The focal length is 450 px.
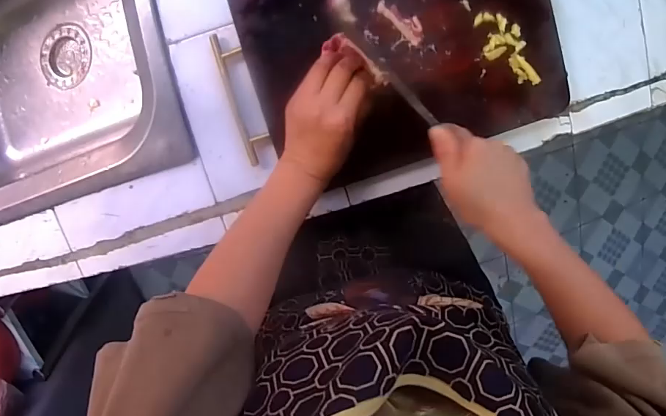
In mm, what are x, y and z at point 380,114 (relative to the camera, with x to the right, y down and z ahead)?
(58, -115, 550)

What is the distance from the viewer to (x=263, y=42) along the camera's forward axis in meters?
0.45

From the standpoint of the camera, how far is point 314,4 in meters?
0.43

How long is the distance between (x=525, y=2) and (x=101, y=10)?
64.0cm

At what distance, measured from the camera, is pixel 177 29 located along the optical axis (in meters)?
0.46

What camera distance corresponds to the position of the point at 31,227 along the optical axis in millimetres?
522

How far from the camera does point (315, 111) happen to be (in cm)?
42.3

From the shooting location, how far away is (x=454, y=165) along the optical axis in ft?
1.29

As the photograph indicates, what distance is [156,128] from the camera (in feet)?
1.57

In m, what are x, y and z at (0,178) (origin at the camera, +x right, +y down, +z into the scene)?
(-0.529, -0.028, 0.570)

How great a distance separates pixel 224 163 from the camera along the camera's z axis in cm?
50.9

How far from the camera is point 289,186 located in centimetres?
43.0

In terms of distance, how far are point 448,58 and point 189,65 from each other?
288 mm

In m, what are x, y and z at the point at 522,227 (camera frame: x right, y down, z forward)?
(0.170, 0.021, 0.384)
